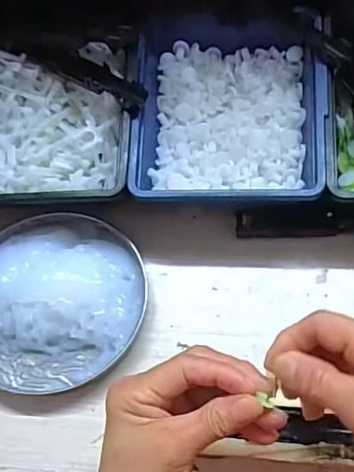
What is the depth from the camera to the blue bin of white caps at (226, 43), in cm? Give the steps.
Edges: (131, 120), (324, 120)
Physical span across the view ≈ 15.4 cm
Span in pixels = 324 − 131 = 193 px
Focal length ≈ 500 px
Distance = focal length × physical span / span in pixels = 500 × 15.4 / 193 = 39.9 cm
